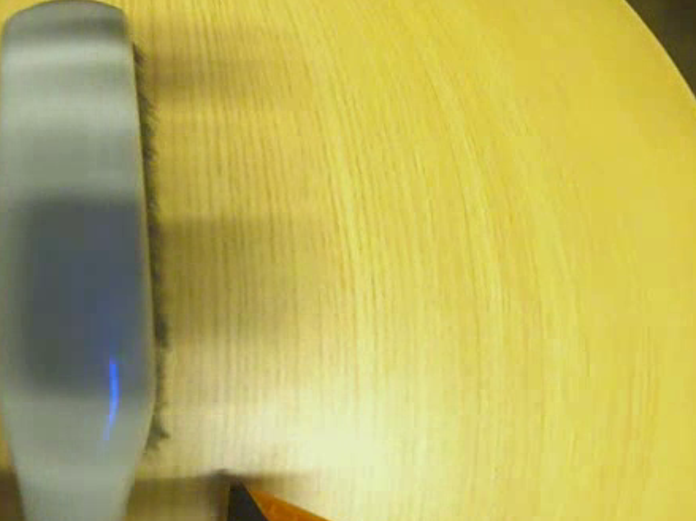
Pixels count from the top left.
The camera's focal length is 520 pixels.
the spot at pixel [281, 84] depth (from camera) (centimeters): 20
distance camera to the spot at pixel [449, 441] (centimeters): 19
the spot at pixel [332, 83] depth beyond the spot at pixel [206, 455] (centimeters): 6
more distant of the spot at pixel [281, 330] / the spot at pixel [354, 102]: spot at pixel [354, 102]
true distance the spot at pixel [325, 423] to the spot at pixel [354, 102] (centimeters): 14
